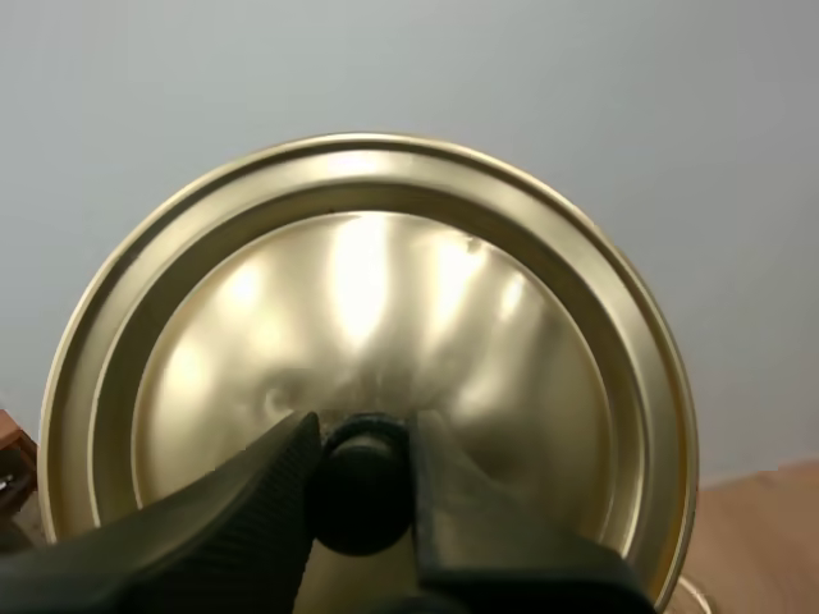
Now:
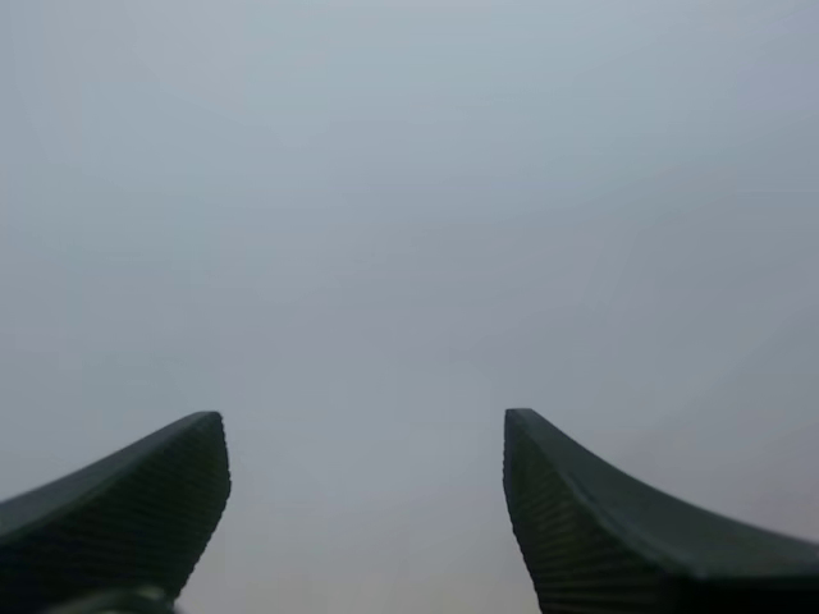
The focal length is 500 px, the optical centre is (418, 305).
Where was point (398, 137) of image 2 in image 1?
[400, 39]
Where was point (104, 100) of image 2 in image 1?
[160, 82]
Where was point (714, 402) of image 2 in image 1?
[776, 217]
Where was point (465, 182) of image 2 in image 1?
[470, 63]
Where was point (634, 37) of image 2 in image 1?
out of view
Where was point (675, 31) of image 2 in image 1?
out of view
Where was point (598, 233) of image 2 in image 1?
[609, 76]
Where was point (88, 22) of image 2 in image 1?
[132, 21]
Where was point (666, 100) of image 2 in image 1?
out of view
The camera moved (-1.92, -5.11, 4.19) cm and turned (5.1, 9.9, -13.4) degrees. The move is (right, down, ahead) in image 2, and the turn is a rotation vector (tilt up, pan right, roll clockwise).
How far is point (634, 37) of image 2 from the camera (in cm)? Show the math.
In image 1: out of view, so can't triangulate
Estimated depth ≈ 29.3 cm
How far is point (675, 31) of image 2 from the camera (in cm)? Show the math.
In image 1: out of view, so can't triangulate
Estimated depth ≈ 29.3 cm
